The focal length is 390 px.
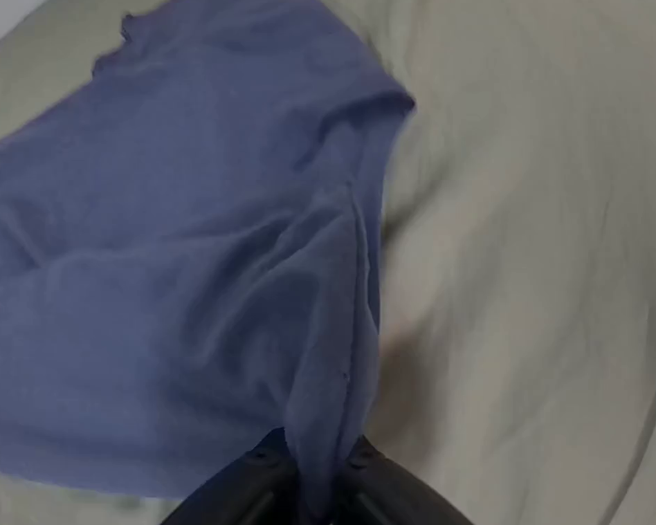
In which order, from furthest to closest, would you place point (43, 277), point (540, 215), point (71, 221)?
point (71, 221), point (43, 277), point (540, 215)

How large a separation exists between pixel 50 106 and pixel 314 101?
30.9 cm

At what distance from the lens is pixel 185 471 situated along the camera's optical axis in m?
0.14

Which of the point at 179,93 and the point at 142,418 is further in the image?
the point at 179,93

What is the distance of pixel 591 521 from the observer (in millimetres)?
102

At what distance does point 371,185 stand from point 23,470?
0.829ft

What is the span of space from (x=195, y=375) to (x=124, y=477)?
2.49 inches

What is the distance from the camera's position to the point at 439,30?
0.23m

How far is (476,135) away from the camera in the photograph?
0.601 feet

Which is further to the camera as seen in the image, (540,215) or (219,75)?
(219,75)

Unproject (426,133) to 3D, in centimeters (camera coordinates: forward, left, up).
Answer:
(19.1, -5.1, 6.6)

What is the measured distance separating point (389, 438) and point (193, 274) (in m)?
0.12

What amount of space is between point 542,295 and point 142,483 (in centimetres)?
19.0

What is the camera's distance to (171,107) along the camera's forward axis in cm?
24.9

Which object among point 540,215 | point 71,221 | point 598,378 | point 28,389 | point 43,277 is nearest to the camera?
point 598,378

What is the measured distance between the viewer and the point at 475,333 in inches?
5.72

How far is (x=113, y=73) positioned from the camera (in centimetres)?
30.1

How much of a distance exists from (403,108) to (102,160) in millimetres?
211

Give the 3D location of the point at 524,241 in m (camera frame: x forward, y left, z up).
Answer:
(0.155, -0.084, 0.009)

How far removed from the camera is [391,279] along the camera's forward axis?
6.44 inches

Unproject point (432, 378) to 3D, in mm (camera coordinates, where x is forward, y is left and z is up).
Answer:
(142, -40, -44)

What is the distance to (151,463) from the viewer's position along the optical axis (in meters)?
0.15
